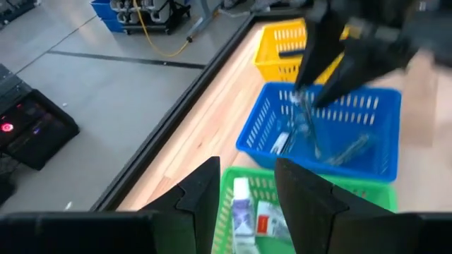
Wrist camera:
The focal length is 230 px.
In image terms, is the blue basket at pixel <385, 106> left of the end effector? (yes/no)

no

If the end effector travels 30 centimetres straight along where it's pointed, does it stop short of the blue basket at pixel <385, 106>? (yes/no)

no

